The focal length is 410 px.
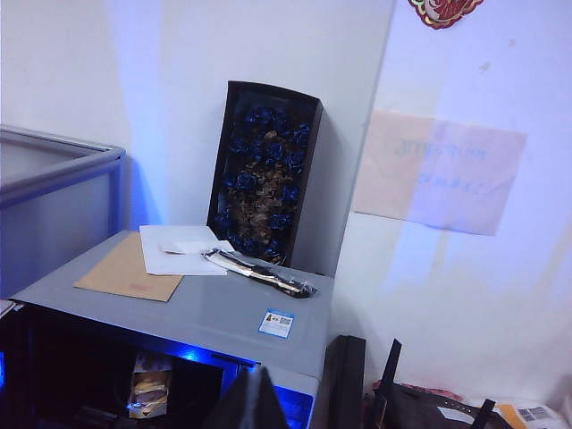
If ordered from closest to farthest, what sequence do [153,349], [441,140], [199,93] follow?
[153,349], [441,140], [199,93]

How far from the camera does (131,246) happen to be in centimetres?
78.5

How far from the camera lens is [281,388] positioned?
0.508m

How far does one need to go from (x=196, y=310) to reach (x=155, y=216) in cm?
60.6

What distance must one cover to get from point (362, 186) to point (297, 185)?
17.4 cm

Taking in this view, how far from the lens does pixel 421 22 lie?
753 mm

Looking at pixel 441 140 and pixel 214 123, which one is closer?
pixel 441 140

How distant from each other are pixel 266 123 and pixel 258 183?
0.476 ft

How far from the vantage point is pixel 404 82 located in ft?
2.570

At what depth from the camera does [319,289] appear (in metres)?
0.754

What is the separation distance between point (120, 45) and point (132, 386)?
815 millimetres

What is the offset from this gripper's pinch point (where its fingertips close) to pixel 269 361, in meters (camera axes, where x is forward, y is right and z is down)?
(0.451, -0.020, 0.162)

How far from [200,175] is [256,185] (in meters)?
0.208

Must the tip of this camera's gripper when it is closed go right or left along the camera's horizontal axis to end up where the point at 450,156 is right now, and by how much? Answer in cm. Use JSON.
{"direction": "right", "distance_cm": 32.5}

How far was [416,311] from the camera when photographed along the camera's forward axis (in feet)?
3.016

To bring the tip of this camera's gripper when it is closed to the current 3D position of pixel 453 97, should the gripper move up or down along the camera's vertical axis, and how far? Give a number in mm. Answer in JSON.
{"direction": "up", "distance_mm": 257}

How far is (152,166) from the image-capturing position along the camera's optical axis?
112.1cm

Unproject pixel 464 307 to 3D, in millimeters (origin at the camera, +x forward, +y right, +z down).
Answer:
(901, 382, 207)

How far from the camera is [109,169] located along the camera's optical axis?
3.371ft

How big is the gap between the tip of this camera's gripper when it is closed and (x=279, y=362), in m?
0.481

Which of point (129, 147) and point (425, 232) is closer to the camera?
point (425, 232)

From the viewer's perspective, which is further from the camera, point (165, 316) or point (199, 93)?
point (199, 93)

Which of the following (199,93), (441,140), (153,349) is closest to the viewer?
(153,349)

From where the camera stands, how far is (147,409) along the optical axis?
2.203 feet

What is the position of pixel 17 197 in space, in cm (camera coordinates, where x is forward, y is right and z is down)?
(74.9, -50.2, -2.8)

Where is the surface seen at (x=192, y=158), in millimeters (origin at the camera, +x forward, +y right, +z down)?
(1096, -266, -147)

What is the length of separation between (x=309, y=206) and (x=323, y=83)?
31.1cm
